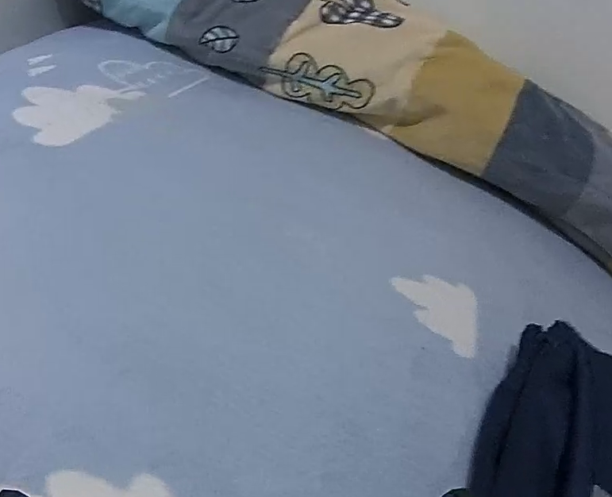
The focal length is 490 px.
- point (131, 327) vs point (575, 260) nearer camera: Point (131, 327)
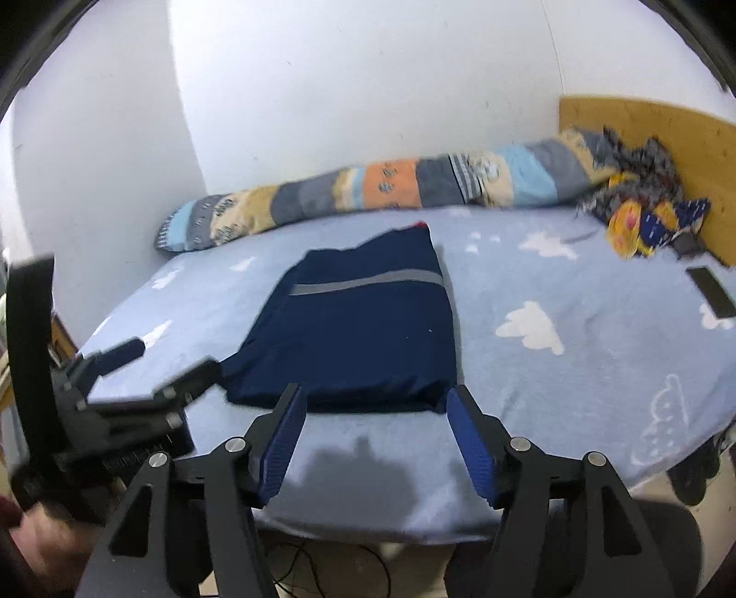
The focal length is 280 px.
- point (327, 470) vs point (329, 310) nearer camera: Point (327, 470)
